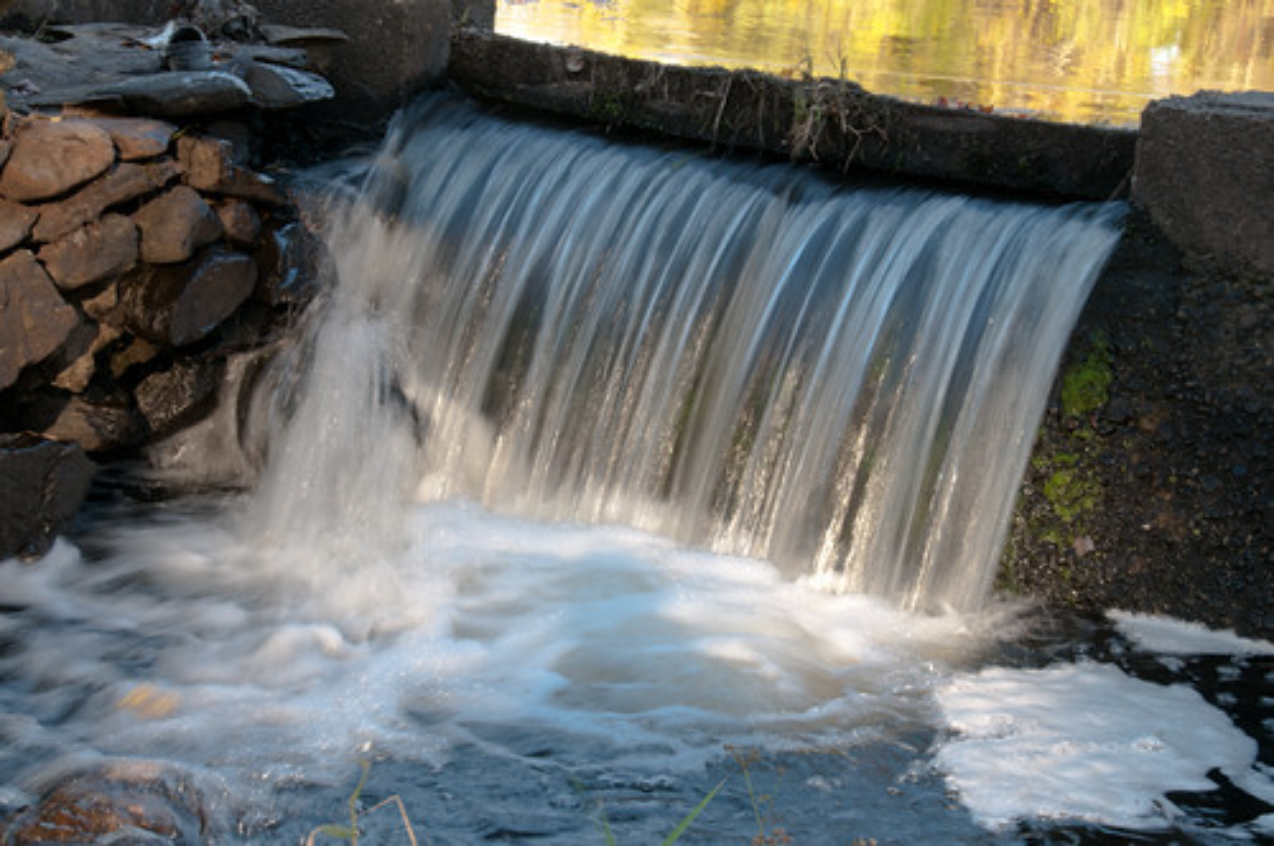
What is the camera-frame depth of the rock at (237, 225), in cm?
616.0
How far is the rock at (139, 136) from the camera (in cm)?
591.8
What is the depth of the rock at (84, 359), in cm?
587.1
